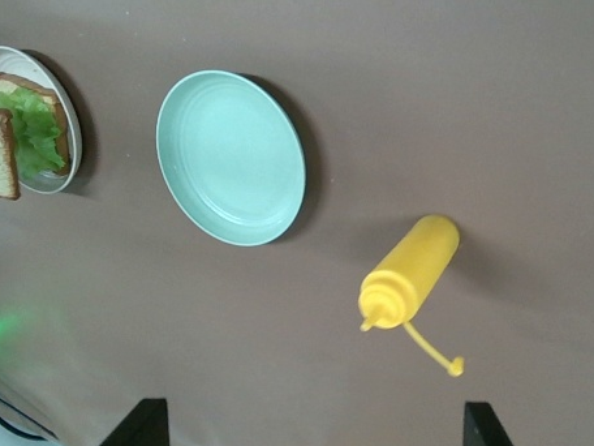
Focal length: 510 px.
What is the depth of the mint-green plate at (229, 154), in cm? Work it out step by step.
True size: about 19.6 cm
Edge pixels: (190, 76), (271, 239)
Size in the image = sqrt((271 - 190)^2 + (239 - 76)^2) = 182 px
Distance from the camera = focal length * true size / size in the image = 510 * 19.6 / 182 = 54.9 cm
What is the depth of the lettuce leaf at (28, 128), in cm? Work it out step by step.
True size: about 11.1 cm
Edge pixels: (9, 93), (51, 170)
Size in the image = sqrt((51 - 9)^2 + (170 - 93)^2) = 88 px
Distance from the camera = focal length * true size / size in the image = 510 * 11.1 / 88 = 64.3 cm
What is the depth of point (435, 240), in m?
0.446
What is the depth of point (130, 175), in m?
0.666
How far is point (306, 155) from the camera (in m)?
0.539
